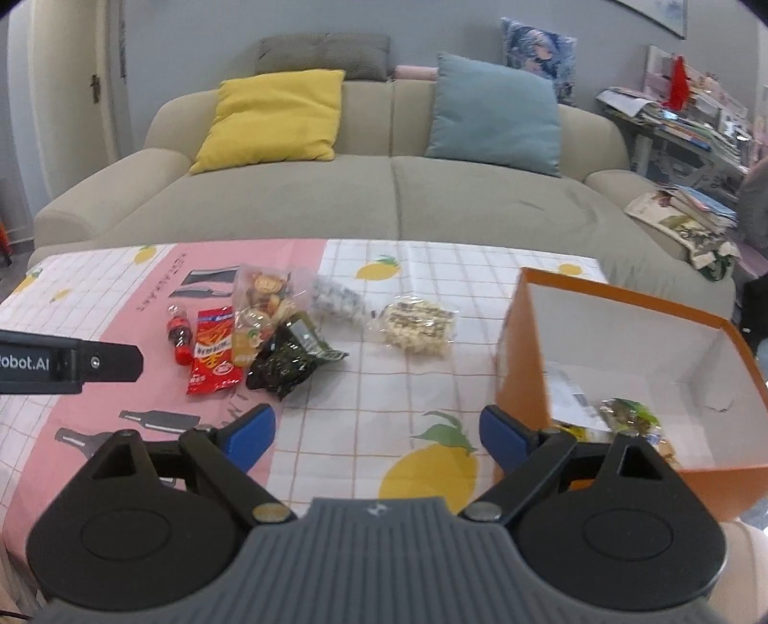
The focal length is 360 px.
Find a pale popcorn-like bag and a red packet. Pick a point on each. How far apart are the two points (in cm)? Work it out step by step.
Pale popcorn-like bag: pixel (419, 329), depth ≈ 39.1 cm
Red packet: pixel (215, 355), depth ≈ 36.1 cm
Gap across the image ≈ 22.3 cm
Depth gap = 39.1 − 36.1 = 3.0 cm
Total distance = √(gap across the image² + depth gap²) = √(22.3² + 3.0²) = 22.5 cm
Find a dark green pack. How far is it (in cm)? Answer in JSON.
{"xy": [288, 363], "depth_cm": 34.1}
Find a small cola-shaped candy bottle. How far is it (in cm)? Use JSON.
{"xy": [179, 339], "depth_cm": 36.4}
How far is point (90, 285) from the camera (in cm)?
48.3
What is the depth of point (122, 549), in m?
0.038
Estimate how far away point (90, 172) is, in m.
1.913
